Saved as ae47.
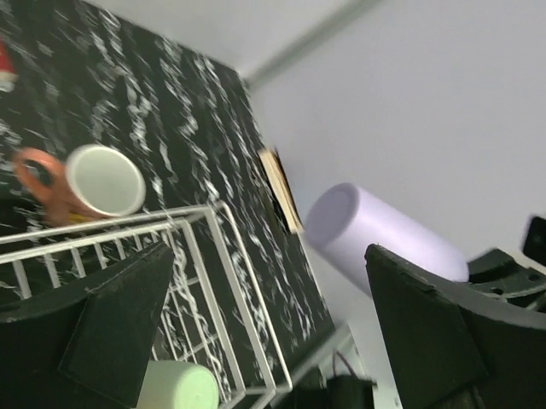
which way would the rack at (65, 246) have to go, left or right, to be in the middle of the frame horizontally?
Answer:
Right
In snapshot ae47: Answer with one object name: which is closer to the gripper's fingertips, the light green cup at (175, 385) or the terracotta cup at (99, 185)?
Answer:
The light green cup
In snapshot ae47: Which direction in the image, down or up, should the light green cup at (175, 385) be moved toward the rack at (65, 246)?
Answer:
Up
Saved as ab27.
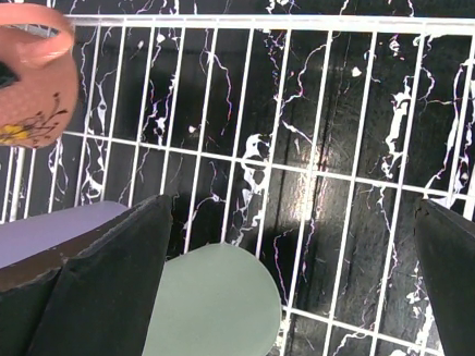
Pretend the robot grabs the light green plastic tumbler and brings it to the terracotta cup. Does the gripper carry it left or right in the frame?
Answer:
Left
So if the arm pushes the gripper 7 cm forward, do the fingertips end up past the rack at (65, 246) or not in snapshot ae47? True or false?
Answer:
False
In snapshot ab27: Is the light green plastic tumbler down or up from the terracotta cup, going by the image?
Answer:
Down
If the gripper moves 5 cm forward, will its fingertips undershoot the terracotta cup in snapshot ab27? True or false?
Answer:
True
